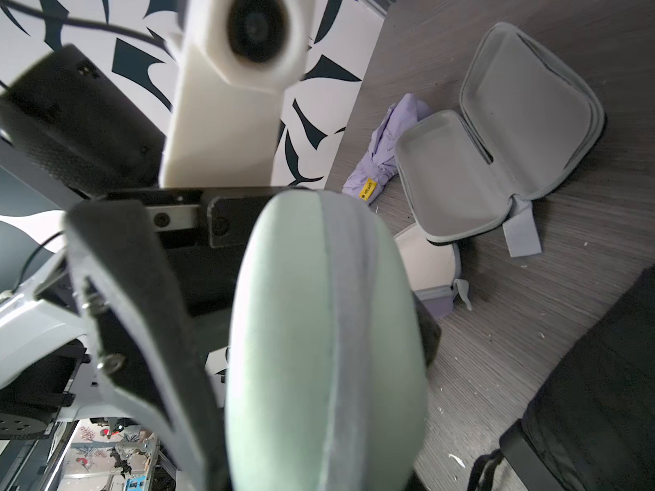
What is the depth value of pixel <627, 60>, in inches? 8.3 in.
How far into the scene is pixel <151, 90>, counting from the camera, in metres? 0.527 m.
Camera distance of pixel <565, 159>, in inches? 7.9 in.
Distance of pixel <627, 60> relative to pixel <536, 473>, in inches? 11.0 in.
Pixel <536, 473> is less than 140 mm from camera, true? No.
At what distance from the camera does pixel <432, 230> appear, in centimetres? 27.0 cm.
